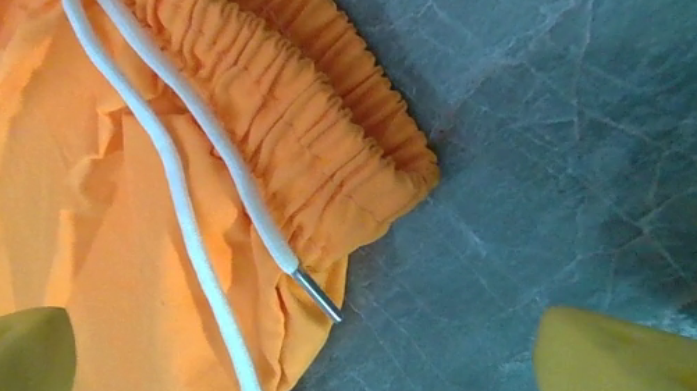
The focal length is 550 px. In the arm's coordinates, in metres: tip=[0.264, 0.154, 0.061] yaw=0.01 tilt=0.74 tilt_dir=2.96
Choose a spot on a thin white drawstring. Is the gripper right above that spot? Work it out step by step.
Thin white drawstring: pixel (175, 173)
Where the gripper would land: (437, 234)
Offset right in the picture: about -0.059 m
Offset up in the picture: about 0.009 m
Picture right, in the arm's axes = (cos(yaw), sin(yaw)) = (cos(0.01), sin(0.01)) = (1.000, 0.010)
Picture up, in the arm's axes = (-sin(yaw), cos(yaw)) = (-0.010, 1.000)
Move = offset right * picture right + offset up * picture up = -0.059 * (1.000, 0.010) + 0.009 * (-0.010, 1.000) = (-0.059, 0.008) m
New position = tip + move = (0.264, 0.154) + (-0.059, 0.008) = (0.205, 0.162) m
Distance to move = sqrt((-0.059)^2 + 0.008^2) = 0.060 m
Lined up (within 0.02 m)? 0.060 >= 0.02, so no
